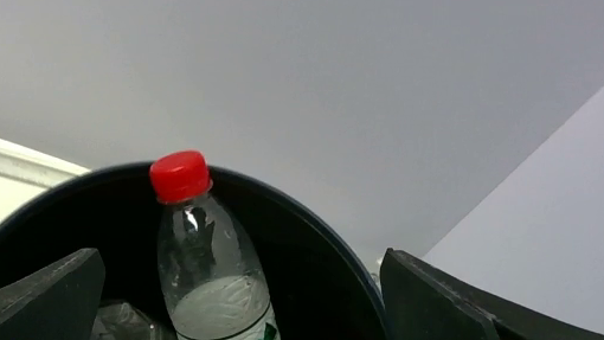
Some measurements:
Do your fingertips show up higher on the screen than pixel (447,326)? Yes.
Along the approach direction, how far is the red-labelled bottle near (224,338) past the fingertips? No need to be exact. That'd be 3cm.
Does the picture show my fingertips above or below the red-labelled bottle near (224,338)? In the picture, the fingertips are above the red-labelled bottle near (224,338).
